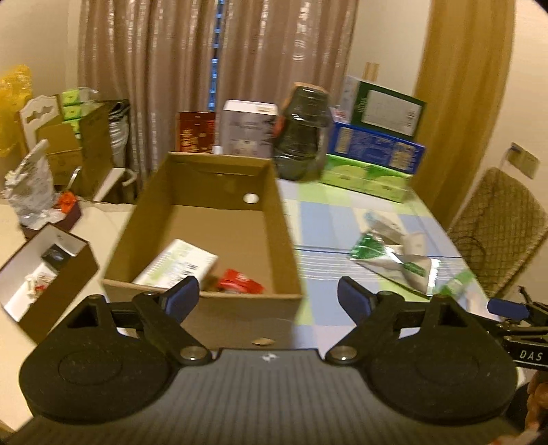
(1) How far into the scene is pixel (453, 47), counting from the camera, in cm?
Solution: ~58.3 centimeters
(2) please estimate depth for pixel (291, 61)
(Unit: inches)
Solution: ~53.4 inches
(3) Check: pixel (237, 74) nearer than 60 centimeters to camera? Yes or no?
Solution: no
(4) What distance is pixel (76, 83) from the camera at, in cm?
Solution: ~125.6 centimeters
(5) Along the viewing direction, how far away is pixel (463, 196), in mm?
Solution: ~976 millimeters
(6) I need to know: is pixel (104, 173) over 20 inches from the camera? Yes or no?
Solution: yes
